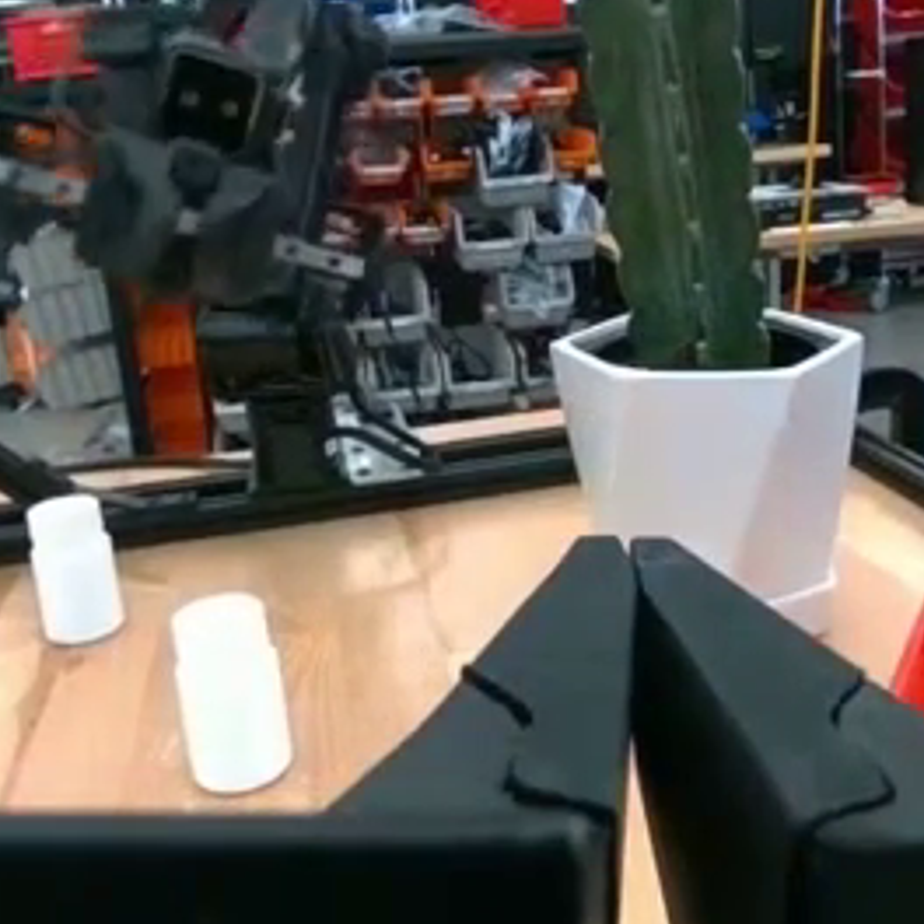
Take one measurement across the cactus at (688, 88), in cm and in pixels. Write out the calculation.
Actual size ≈ 6.3 cm
Endpoints: (597, 98), (744, 82)
Size in pixels = √((744 − 597)² + (98 − 82)²) = 148 px
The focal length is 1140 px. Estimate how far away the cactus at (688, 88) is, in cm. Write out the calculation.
Depth = focal length × actual size ÷ size in pixels = 1140 × 6.3 ÷ 148 = 48.5 cm
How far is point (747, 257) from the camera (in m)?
0.50
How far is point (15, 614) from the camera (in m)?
0.62
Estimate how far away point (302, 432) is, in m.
0.74
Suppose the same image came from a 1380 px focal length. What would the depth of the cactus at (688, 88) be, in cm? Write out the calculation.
Depth = focal length × actual size ÷ size in pixels = 1380 × 6.3 ÷ 148 = 58.7 cm
